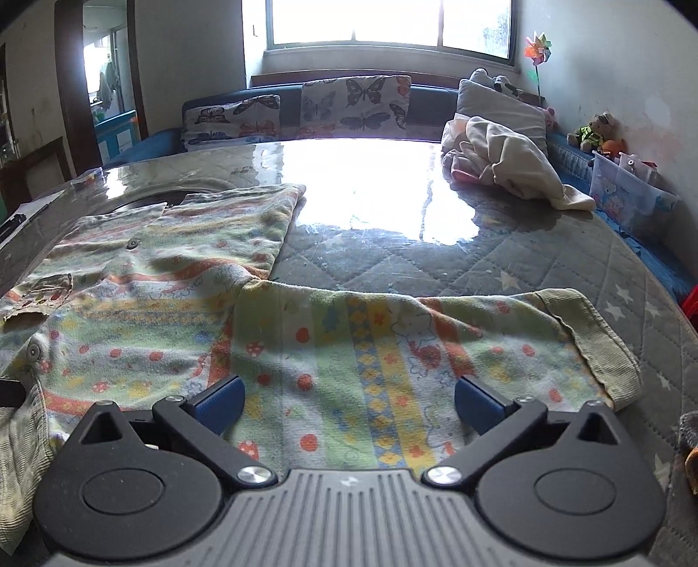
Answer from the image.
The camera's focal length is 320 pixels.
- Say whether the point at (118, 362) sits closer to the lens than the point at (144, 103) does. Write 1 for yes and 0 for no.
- 1
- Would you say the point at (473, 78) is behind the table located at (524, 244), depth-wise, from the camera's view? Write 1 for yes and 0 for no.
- 1
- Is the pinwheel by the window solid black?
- No, it's multicoloured.
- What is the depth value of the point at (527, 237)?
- Roughly 27.4 cm
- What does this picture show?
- A pale, colourfully patterned long-sleeved garment lies spread out in front of your gripper on a shiny grey quilted surface in a bright room.
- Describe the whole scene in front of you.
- Your two dark gripper fingers with blue pads are in front of a patterned garment laid on a grey, star-printed quilted surface. A bundled pale cloth lies further back, near butterfly-patterned cushions and a bright window. Soft toys and a translucent bin full of things are along the right side, and a doorway is on the left.
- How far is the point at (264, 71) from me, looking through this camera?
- Roughly 195.0 cm
